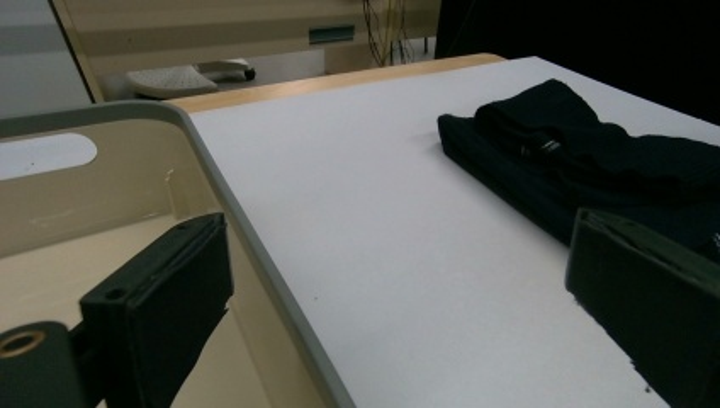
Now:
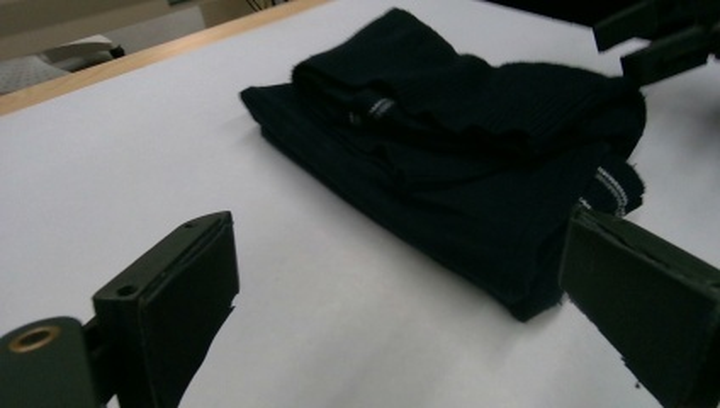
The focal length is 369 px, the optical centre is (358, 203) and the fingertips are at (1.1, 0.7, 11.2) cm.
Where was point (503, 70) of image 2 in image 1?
[643, 139]
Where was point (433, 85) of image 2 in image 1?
[590, 139]
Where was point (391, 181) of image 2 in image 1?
[563, 194]
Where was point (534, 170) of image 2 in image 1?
[677, 208]
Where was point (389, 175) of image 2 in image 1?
[561, 191]
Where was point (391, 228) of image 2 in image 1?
[555, 228]
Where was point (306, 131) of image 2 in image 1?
[490, 152]
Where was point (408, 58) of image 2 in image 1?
[566, 117]
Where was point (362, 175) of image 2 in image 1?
[537, 188]
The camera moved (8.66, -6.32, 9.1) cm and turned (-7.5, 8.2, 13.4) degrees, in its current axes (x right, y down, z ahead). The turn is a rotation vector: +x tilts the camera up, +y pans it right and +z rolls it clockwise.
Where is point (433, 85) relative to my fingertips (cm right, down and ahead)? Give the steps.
Match in image 1: (590, 139)
Lens distortion: small
Without the rotation = (590, 139) rotated by (7.5, -8.2, -13.4) degrees = (504, 50)
Parallax in x = 504 - 433 = 71 px
Pixels from centre = 504 - 358 = 146 px
Depth = (focal length · move right - pixels from centre · move ahead) / parallax = (369 · 8.66 - 146 · 9.1) / 71 = (3195.54 - 1328.6) / 71 = 1866.94 / 71 = 26.3 cm
Right of the camera = (x - centre x) · depth / focal length = (433 - 358) · 26.3 / 369 = 5.3 cm
Down from the camera = (y - centre y) · depth / focal length = (85 - 203) · 26.3 / 369 = -8.4 cm
Offset = (right, down, depth) - fingertips = (5.3, -8.4, 26.3) - (1.1, 0.7, 11.2) = (4.2, -9.1, 15.1) cm
Between the fingers? no
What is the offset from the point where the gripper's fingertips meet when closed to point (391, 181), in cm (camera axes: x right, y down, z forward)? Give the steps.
Match in image 1: (563, 194)
Lens distortion: small
Without the rotation = (563, 194) rotated by (7.5, -8.2, -13.4) degrees = (489, 108)
Parallax in x = 489 - 391 = 98 px
Pixels from centre = 489 - 358 = 131 px
Depth = (focal length · move right - pixels from centre · move ahead) / parallax = (369 · 8.66 - 131 · 9.1) / 98 = (3195.54 - 1192.1) / 98 = 2003.44 / 98 = 20.4 cm
Right of the camera = (x - centre x) · depth / focal length = (391 - 358) · 20.4 / 369 = 1.8 cm
Down from the camera = (y - centre y) · depth / focal length = (181 - 203) · 20.4 / 369 = -1.2 cm
Offset = (right, down, depth) - fingertips = (1.8, -1.2, 20.4) - (1.1, 0.7, 11.2) = (0.7, -1.9, 9.2) cm
Between the fingers? no
